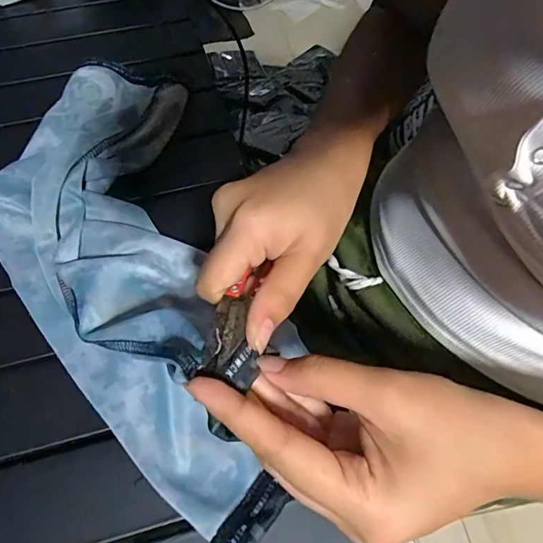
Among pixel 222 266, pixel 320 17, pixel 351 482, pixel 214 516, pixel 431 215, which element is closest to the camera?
pixel 351 482

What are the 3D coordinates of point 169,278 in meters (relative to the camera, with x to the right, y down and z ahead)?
(-0.074, 0.004, 0.309)

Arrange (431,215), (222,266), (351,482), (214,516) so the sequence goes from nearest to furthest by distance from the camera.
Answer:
(351,482) → (222,266) → (214,516) → (431,215)

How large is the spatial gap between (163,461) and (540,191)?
0.824ft

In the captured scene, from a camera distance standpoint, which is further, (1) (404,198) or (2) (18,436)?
(1) (404,198)

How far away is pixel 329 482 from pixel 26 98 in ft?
1.481

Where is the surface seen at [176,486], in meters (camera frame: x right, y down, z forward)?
(-0.058, 0.125, 0.268)

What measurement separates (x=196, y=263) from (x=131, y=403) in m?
0.106

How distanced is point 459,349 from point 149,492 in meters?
0.235

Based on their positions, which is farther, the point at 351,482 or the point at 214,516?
the point at 214,516

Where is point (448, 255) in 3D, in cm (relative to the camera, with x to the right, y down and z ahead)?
(12.3, -1.3, 32.1)

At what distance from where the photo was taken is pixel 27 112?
1.386 ft

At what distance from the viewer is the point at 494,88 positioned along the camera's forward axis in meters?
0.217

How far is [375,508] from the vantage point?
16.4cm

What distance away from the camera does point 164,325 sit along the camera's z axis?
0.241m

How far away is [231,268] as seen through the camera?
210 mm

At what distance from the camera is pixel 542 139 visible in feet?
0.640

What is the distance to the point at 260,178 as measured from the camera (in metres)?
0.222

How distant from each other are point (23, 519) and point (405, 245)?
305 mm

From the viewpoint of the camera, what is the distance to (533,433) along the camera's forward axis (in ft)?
0.631

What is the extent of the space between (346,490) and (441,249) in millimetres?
206

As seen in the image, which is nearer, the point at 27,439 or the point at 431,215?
the point at 27,439

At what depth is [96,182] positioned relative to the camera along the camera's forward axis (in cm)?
34.7
